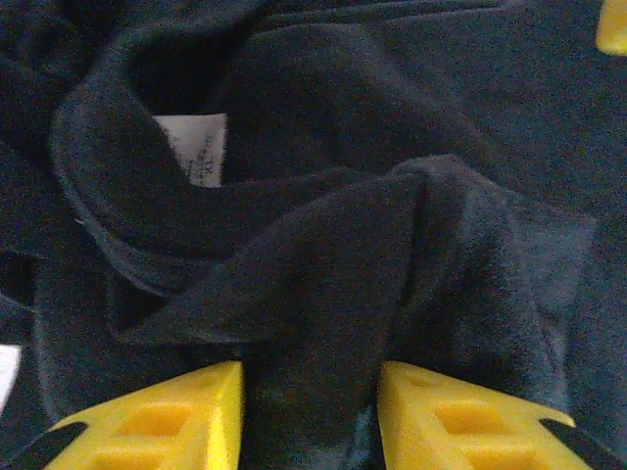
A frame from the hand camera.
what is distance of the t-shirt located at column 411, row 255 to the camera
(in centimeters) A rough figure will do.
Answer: Its depth is about 8 centimeters.
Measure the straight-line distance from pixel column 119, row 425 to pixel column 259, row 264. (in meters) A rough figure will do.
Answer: 0.04 meters or so.
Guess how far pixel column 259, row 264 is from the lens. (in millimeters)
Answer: Estimated at 75 millimeters.
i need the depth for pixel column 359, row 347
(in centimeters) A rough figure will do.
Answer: It's about 8 centimeters away.
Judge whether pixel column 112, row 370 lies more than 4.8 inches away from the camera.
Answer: No
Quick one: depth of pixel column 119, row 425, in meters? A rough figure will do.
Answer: Close to 0.06 meters.
